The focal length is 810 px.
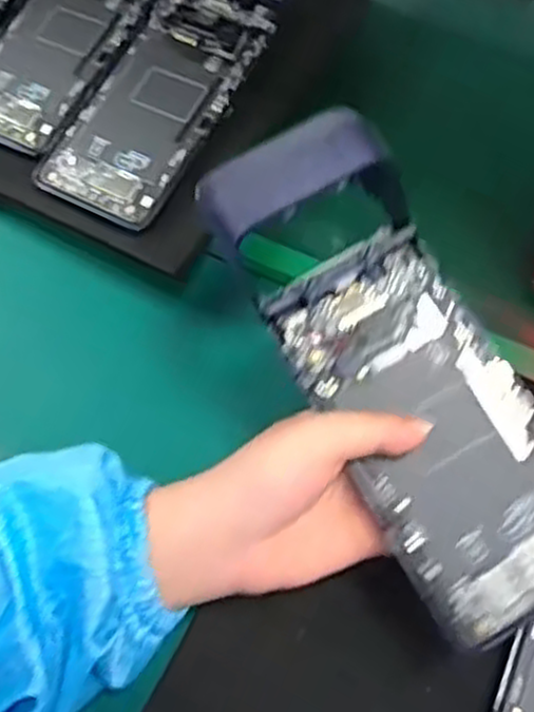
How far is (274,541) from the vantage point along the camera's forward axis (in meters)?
0.337

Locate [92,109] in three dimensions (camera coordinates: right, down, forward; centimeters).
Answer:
(-10.1, -14.4, 47.3)

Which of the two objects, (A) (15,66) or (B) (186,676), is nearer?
(B) (186,676)

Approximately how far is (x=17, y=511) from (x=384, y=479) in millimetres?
148

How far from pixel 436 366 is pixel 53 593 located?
184 mm

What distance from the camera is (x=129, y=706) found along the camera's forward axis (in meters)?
0.380

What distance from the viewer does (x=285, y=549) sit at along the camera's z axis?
13.30 inches

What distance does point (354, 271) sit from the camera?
14.00 inches

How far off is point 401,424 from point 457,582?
0.068 meters

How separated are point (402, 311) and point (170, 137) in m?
0.185

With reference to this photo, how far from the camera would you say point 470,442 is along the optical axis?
0.342 m

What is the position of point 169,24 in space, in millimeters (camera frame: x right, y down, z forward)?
(-58, -198, 483)

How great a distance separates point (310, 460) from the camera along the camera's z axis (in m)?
0.328

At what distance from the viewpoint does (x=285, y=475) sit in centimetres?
33.0

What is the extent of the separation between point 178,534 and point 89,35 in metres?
0.319

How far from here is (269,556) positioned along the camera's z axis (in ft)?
1.105

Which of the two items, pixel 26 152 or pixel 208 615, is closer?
pixel 208 615

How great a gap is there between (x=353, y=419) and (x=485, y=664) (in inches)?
5.33

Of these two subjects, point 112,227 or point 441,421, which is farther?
point 112,227

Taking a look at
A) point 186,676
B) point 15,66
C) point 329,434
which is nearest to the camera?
point 329,434

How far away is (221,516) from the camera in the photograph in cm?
33.5

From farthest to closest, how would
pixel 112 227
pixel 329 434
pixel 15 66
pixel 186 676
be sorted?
1. pixel 15 66
2. pixel 112 227
3. pixel 186 676
4. pixel 329 434

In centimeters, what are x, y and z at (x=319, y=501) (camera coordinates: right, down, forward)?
(2.2, 6.1, 34.5)
